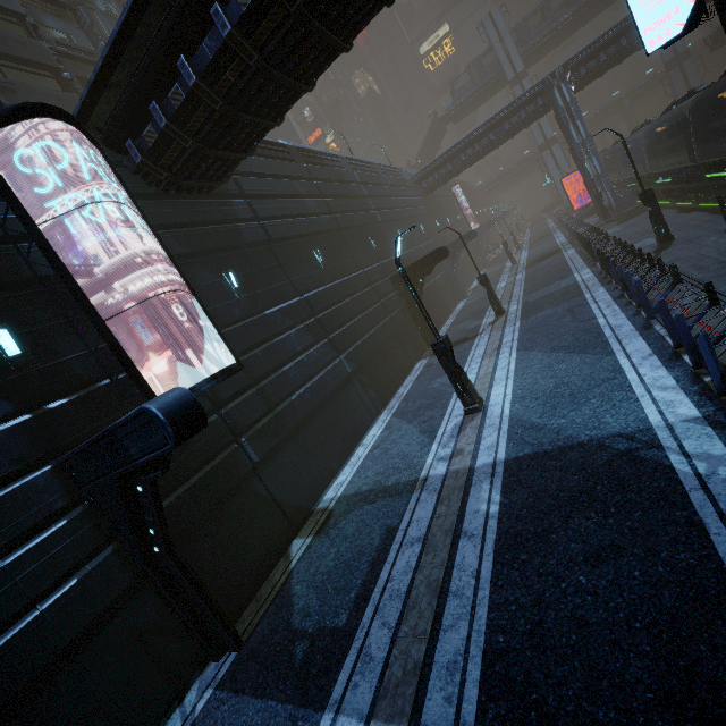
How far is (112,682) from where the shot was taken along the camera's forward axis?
6.22 m

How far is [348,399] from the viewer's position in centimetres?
1439

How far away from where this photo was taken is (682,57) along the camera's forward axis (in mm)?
40562

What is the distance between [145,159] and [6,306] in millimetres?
5105

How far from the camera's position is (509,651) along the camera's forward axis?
4547 millimetres

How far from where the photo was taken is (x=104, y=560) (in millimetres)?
6555

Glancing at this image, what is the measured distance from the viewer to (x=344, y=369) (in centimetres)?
1454

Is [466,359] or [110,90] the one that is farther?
[466,359]

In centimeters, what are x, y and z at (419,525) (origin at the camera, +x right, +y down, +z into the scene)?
(119, 344, 766)

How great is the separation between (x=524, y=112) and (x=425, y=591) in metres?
35.9

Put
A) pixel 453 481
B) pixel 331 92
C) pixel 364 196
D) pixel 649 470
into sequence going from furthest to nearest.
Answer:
pixel 331 92 > pixel 364 196 > pixel 453 481 > pixel 649 470

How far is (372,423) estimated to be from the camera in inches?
596

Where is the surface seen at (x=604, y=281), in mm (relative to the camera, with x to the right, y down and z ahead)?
(10516, -3538, 15836)

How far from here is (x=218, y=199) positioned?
500 inches

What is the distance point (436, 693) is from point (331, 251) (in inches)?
647

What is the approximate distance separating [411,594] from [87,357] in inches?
313

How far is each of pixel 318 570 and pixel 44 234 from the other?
9.40 m

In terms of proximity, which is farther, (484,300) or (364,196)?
(484,300)

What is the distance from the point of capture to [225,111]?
8766 mm

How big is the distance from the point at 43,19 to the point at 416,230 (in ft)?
95.1

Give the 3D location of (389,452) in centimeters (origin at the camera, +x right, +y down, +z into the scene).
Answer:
(86, 288, 1174)

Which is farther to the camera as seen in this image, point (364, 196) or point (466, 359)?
point (364, 196)

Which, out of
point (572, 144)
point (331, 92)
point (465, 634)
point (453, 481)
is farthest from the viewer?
point (331, 92)
